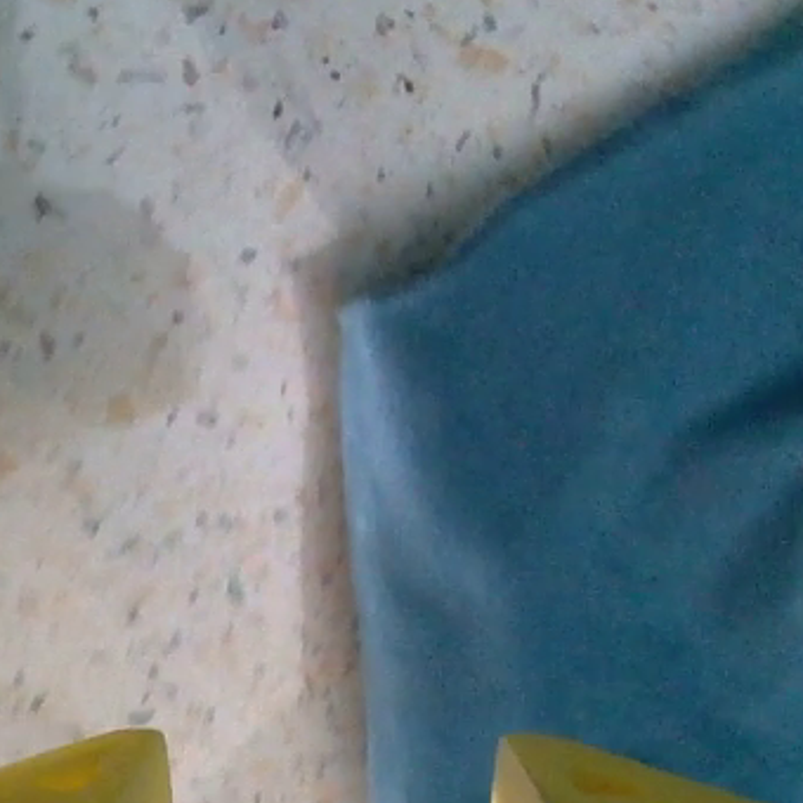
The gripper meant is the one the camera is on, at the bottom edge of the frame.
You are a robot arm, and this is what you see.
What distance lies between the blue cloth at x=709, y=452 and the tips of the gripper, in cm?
10.6 cm.
